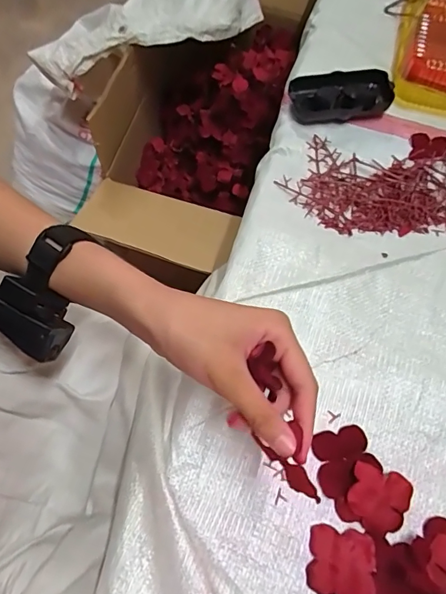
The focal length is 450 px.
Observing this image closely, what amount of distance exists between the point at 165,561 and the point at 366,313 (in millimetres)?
256

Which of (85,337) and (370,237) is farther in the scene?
(370,237)

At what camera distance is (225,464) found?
1.187 feet

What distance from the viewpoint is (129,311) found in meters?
0.277

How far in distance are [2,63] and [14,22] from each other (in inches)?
6.25

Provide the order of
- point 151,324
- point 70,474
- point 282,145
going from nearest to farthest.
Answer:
point 151,324
point 70,474
point 282,145

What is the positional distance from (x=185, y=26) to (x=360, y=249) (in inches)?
18.65

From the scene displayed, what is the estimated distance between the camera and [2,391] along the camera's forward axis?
1.130ft

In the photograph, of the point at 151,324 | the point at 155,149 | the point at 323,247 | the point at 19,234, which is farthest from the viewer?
the point at 155,149

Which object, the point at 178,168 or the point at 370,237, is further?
the point at 178,168

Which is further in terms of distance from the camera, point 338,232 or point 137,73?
point 137,73

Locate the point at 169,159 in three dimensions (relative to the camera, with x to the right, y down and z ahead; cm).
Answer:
(-10.5, -27.3, 86.5)

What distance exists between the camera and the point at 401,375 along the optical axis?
389mm

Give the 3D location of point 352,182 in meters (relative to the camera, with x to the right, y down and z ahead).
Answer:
(0.131, -0.117, 0.449)

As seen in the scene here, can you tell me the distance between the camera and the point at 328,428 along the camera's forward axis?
1.221 ft

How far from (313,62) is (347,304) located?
30.5 centimetres

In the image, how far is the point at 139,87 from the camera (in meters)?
0.717

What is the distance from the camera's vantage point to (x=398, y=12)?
550mm

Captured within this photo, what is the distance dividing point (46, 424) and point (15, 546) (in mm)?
95

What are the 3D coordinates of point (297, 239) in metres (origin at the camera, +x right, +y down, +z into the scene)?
(0.071, -0.056, 0.424)

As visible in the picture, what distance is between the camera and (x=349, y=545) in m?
0.338

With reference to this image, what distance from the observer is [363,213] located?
440 mm

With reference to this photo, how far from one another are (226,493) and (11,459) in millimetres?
166
